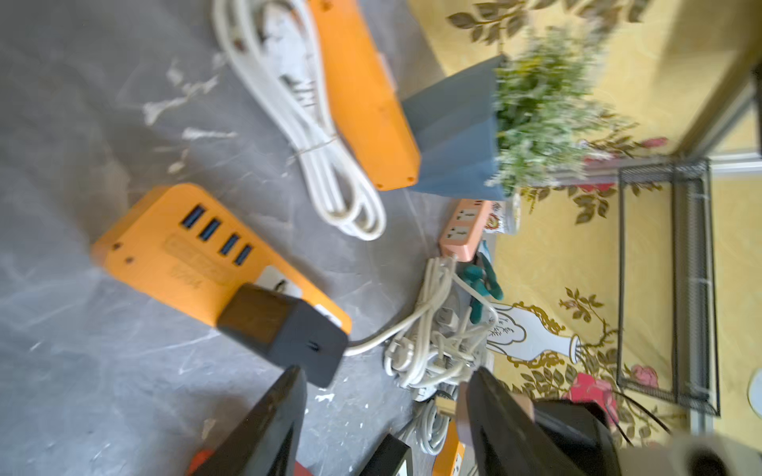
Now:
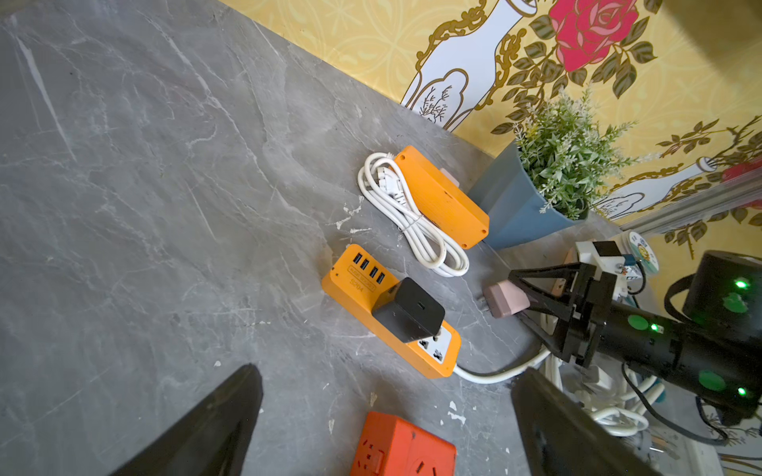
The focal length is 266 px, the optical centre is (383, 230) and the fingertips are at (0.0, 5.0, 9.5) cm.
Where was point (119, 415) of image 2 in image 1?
out of view
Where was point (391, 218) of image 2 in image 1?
[281, 125]
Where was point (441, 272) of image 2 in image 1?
[346, 231]
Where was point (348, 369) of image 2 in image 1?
[160, 403]
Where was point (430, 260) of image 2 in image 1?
[334, 212]
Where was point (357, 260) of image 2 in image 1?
[191, 222]
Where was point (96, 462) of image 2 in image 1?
out of view
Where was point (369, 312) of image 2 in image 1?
[211, 324]
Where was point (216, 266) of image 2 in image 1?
out of view
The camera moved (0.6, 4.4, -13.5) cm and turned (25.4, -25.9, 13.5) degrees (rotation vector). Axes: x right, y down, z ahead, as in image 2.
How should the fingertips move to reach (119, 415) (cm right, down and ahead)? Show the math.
Match in image 1: out of view, so can't triangulate
Depth ≈ 18.0 cm
Right of the camera ≈ -17.9 cm
Down from the camera ≈ 11.7 cm
Offset = (right, down, depth) − fingertips = (-17.9, 11.7, 18.0) − (0.0, 5.0, 9.5) = (-17.9, 6.7, 8.5) cm
Is that point where the fingertips would close? no
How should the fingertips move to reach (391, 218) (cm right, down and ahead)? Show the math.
Match in image 1: (281, 125)
Lens distortion: small, but non-square pixels can throw off triangulation
Depth ≈ 34.6 cm
Right of the camera = (x − centre x) × depth ÷ focal length = (391 − 383) × 34.6 ÷ 266 = 1.0 cm
Down from the camera = (y − centre y) × depth ÷ focal length = (218 − 230) × 34.6 ÷ 266 = -1.6 cm
Offset = (right, down, depth) − fingertips = (1.0, -1.6, 34.6) − (0.0, 5.0, 9.5) = (1.0, -6.6, 25.1) cm
Is that point where the fingertips would close? no
